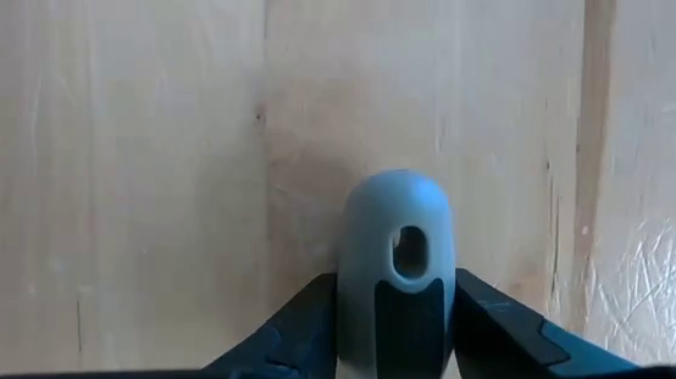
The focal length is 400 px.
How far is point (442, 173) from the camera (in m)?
0.10
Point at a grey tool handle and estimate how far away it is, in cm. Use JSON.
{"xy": [397, 254], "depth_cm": 8.3}
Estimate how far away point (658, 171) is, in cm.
11.3
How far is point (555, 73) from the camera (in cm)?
10.6
